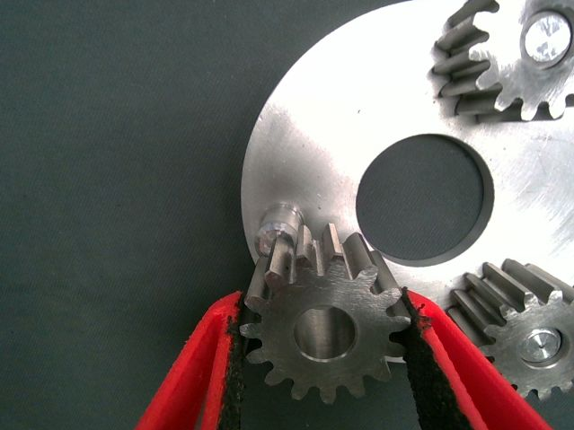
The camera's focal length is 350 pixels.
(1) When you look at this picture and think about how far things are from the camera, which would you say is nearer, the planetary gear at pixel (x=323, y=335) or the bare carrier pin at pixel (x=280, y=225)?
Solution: the planetary gear
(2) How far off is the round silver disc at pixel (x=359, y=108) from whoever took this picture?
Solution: 12.0 cm
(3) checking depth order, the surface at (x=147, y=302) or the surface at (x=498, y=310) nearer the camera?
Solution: the surface at (x=498, y=310)
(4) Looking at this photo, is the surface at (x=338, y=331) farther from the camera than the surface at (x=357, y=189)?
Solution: no
